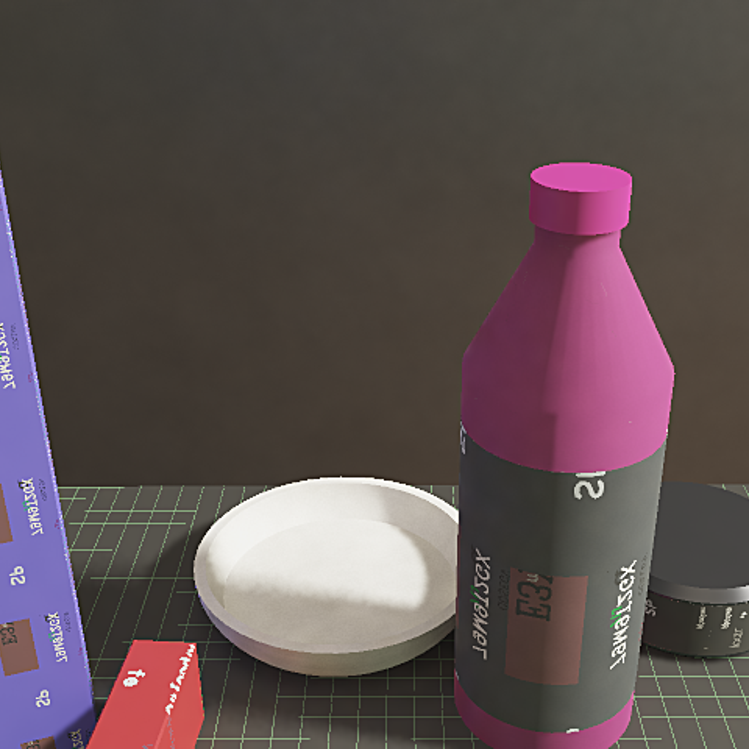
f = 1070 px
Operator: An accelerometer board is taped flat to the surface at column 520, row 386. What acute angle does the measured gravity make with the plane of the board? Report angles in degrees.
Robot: 27°
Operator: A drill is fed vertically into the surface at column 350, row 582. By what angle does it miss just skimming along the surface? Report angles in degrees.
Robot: 90°
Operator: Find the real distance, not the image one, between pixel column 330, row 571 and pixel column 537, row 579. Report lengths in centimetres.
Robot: 15 cm
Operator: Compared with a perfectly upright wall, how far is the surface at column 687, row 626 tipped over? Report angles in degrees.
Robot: 0°
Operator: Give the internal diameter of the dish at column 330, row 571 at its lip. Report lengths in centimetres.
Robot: 11 cm
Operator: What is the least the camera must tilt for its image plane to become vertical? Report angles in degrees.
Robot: 27°
